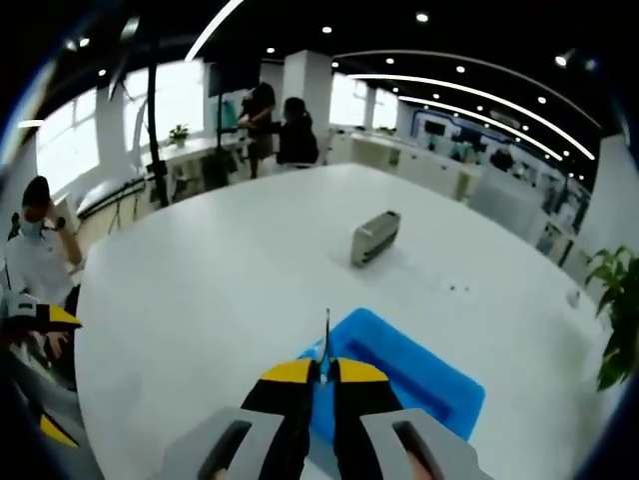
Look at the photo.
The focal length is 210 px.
Question: Tell me the distance between the camera and the blue container at [419, 378].
Answer: 0.6 feet

Question: Tell me the distance between the camera and the spot at [225, 126].
Answer: 4.1 feet

Question: Tell me the distance between the camera and the spot at [414, 150].
Answer: 7.1 feet

Question: Tell me the distance between the camera and the spot at [489, 160].
Answer: 11.2 feet

Question: Tell me the distance between the camera and the spot at [232, 191].
Answer: 1.9 feet

Question: Tell me the distance between the camera and the spot at [301, 78].
Answer: 8.6 feet

